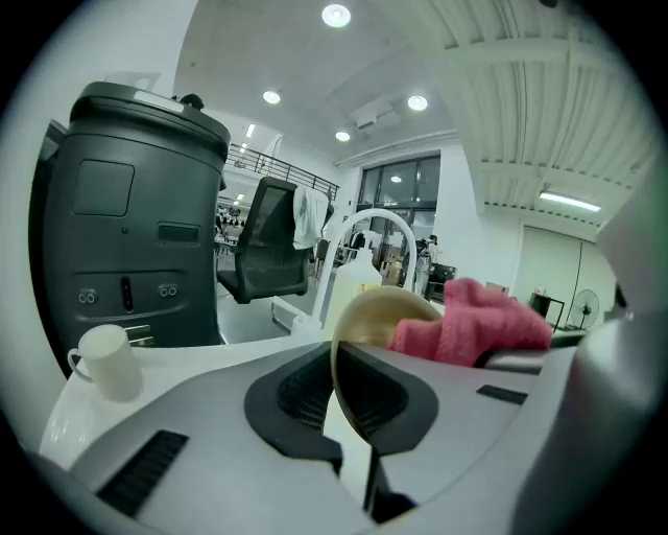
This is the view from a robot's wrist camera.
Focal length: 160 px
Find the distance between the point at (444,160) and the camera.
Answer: ~370.6cm
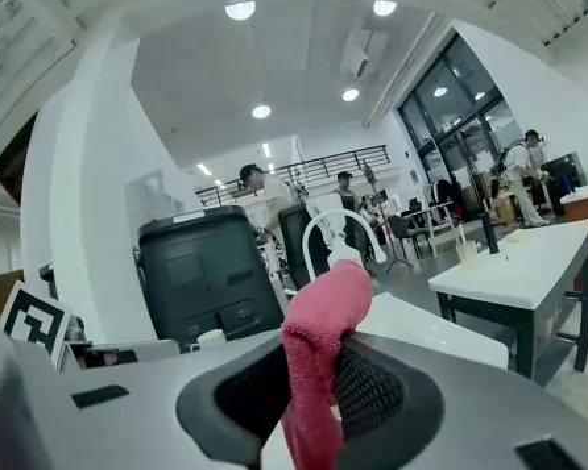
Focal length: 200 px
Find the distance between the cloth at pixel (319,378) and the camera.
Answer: ~8.6cm
